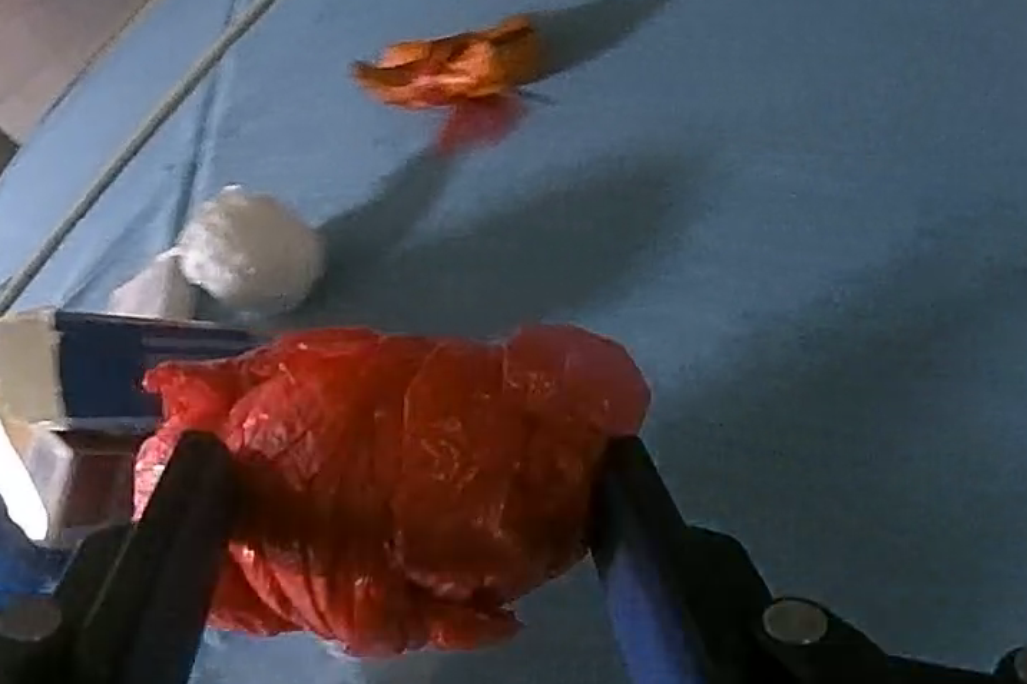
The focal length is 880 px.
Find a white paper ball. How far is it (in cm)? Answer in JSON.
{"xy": [244, 248], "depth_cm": 33.2}
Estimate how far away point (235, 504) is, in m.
0.110
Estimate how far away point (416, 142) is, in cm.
36.3
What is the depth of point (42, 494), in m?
0.296
